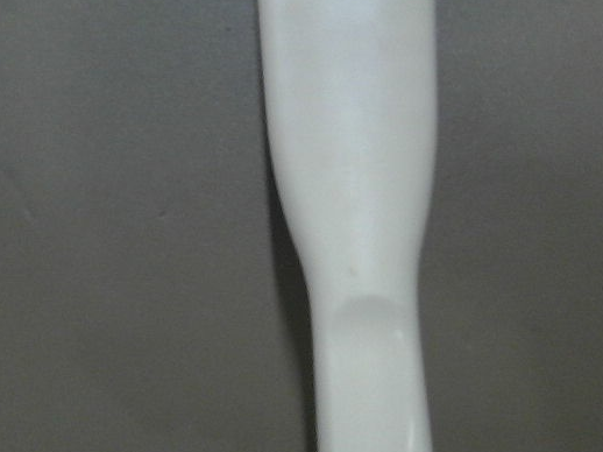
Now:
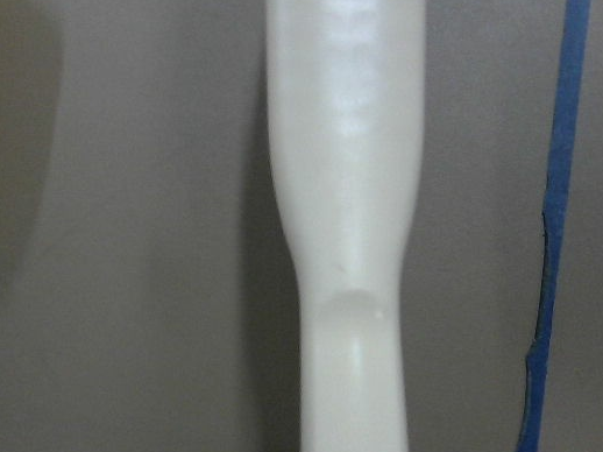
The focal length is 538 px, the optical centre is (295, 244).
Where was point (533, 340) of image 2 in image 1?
out of view
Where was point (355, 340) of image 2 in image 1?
moved
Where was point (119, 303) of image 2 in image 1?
out of view
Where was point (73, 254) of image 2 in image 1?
out of view
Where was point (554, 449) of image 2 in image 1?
out of view
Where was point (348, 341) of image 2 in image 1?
moved
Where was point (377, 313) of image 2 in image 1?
moved
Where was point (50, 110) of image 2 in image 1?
out of view
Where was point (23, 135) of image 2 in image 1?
out of view
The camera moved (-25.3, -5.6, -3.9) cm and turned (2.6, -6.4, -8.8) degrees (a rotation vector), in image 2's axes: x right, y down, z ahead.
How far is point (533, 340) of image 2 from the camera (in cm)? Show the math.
Match in image 1: out of view, so can't triangulate
Depth: about 24.1 cm
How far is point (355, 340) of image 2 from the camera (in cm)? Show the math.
Match in image 1: it moved, so can't triangulate
Depth: about 15.2 cm
